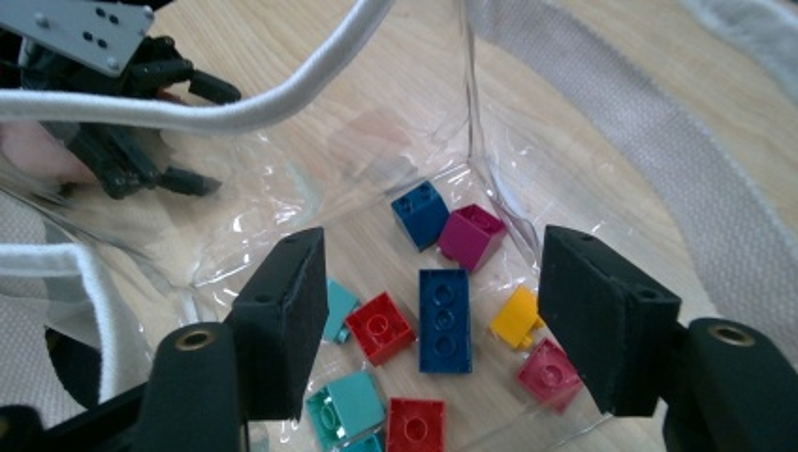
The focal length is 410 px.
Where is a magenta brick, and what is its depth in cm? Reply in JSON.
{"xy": [475, 230], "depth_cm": 25.7}
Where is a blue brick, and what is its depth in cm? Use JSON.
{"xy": [445, 338], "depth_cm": 25.3}
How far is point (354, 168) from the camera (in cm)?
32.9
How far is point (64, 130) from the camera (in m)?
0.272
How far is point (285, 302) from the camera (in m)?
0.073
